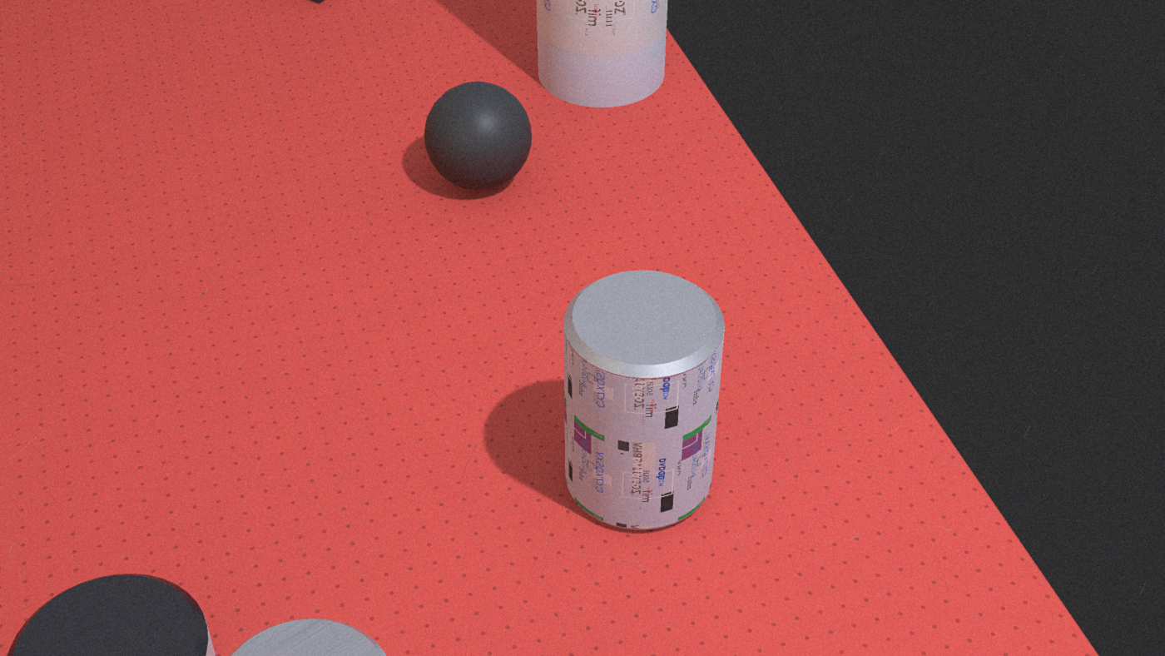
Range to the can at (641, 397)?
66.9 cm
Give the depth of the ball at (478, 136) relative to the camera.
89.6 cm
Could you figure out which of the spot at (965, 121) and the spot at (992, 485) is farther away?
the spot at (965, 121)
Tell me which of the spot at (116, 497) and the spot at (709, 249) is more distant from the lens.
the spot at (709, 249)
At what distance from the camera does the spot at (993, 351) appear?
222.7 cm
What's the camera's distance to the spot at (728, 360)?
82.5 cm
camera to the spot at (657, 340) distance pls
67.4 cm
